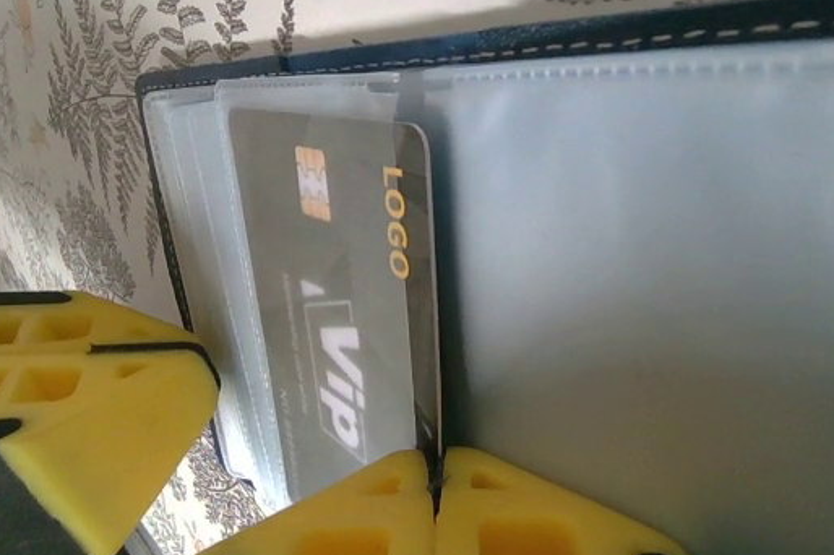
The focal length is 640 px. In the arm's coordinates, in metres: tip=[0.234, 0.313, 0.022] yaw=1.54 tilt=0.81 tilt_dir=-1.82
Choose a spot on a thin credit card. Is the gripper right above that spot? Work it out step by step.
Thin credit card: at (336, 202)
Where the gripper would land: (442, 477)
Gap right in the picture ≈ -0.019 m
Gap up in the picture ≈ 0.039 m
Picture right, in the arm's axes = (cos(yaw), sin(yaw)) = (cos(1.54), sin(1.54)) = (0.031, 1.000)
Picture up, in the arm's axes = (-sin(yaw), cos(yaw)) = (-1.000, 0.031)
Move = gap right × picture right + gap up × picture up = -0.019 × (0.031, 1.000) + 0.039 × (-1.000, 0.031) = (-0.040, -0.018) m
Target = tip + move = (0.234, 0.313) + (-0.040, -0.018) = (0.194, 0.295) m
Distance to move = √((-0.040)² + (-0.018)²) = 0.044 m
Lined up (within 0.02 m)? 0.044 ≥ 0.02, so no
